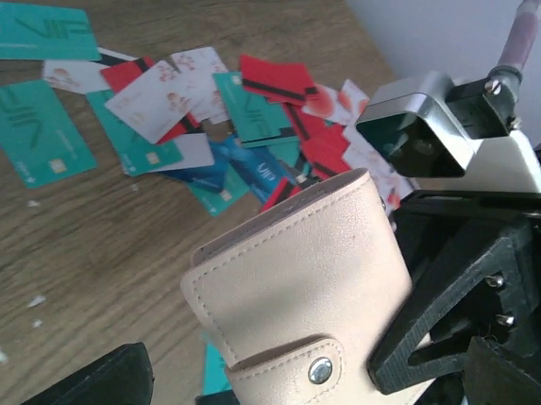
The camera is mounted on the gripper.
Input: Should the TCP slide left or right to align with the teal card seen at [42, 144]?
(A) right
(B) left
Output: B
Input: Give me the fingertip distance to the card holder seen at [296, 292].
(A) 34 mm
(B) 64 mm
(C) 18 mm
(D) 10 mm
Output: A
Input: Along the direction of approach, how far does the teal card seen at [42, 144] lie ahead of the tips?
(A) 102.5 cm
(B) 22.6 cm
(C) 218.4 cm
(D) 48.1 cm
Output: B
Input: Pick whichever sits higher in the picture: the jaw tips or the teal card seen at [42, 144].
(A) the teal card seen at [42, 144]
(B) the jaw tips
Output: A
